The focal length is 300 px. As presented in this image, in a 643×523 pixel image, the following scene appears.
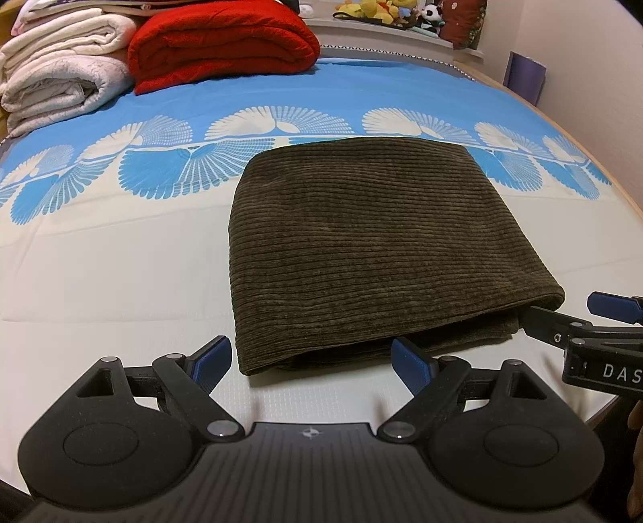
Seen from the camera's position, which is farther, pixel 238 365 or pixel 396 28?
pixel 396 28

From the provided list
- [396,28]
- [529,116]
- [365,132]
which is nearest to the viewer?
[365,132]

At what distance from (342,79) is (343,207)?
0.677 meters

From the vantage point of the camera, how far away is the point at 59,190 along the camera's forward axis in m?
0.377

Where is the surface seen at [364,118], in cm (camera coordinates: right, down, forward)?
(10.7, -31.2, 55.2)

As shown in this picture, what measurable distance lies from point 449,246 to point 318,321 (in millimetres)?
154

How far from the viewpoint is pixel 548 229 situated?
0.381m

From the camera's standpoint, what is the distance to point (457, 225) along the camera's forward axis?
0.293 meters

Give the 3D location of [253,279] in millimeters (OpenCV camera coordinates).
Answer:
(-45, 6, 229)

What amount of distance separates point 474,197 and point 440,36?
1.460m

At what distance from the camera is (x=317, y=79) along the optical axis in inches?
28.42

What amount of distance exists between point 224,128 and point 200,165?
0.130 m

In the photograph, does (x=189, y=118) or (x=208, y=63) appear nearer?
(x=189, y=118)

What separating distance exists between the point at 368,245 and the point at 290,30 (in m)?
0.754

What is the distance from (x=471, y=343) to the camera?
251 millimetres

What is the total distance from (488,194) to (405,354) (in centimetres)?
30.0

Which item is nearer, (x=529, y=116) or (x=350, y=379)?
(x=350, y=379)

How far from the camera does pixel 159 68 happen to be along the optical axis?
63.3 centimetres

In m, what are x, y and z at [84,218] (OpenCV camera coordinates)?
(-0.327, -0.076, 0.336)

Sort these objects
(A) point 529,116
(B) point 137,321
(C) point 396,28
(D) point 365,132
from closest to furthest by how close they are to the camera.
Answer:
(B) point 137,321 < (D) point 365,132 < (A) point 529,116 < (C) point 396,28

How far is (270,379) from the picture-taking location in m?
0.222

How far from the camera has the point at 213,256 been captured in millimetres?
303

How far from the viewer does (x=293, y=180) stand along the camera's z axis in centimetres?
28.9
